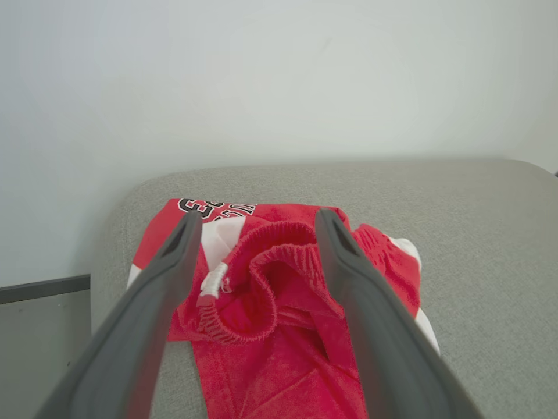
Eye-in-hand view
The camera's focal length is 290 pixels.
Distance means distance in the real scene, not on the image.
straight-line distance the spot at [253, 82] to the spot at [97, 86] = 20 cm
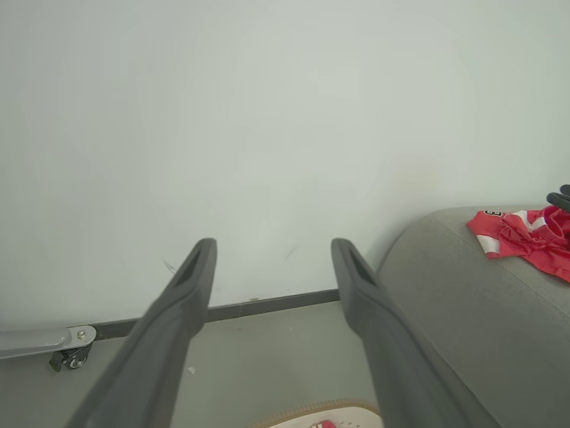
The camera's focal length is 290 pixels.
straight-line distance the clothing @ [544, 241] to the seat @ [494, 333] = 18 cm
